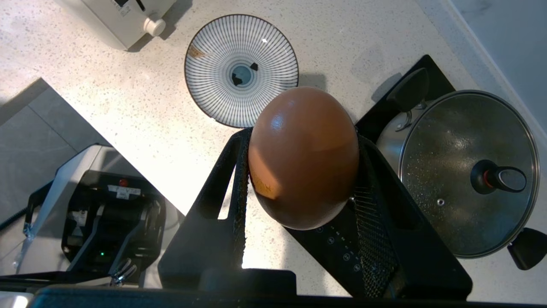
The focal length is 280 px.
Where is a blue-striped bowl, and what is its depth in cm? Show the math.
Pixel: (240, 63)
Edge pixels: (197, 104), (278, 30)
Size in the image = √((278 − 197)² + (104 − 30)²) = 110 px
Physical size ≈ 18.3 cm
Depth = focal length × physical size ÷ size in the image = 280 × 18.3 ÷ 110 = 46.6 cm
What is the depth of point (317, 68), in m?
0.495
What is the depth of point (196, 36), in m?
0.429
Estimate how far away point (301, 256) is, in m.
0.483
